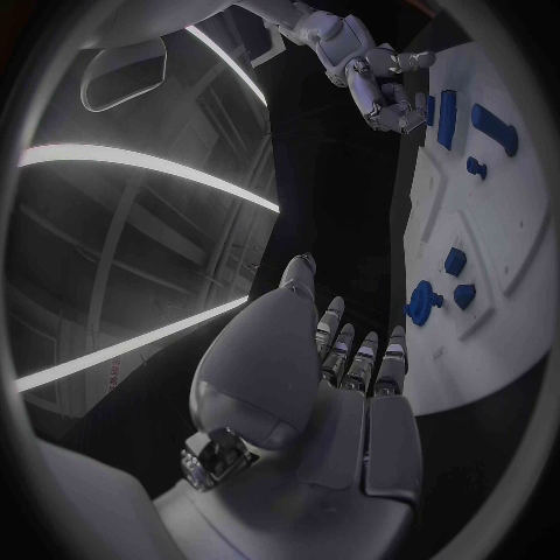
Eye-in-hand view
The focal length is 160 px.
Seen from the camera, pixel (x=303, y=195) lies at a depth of 61.4in.
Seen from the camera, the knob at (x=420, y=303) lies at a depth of 7.4in.
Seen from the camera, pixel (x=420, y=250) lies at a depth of 9.0in.
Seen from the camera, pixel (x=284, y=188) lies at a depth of 65.6in.
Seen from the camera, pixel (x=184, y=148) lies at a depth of 67.3in.
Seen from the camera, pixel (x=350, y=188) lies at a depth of 47.1in.
